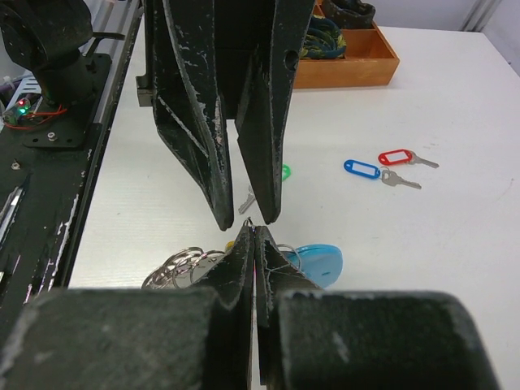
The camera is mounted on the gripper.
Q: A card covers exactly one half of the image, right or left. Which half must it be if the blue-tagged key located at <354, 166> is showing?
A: Left
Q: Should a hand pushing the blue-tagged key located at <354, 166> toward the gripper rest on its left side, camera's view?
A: No
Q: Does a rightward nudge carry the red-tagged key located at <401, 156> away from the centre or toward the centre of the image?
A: Away from the centre
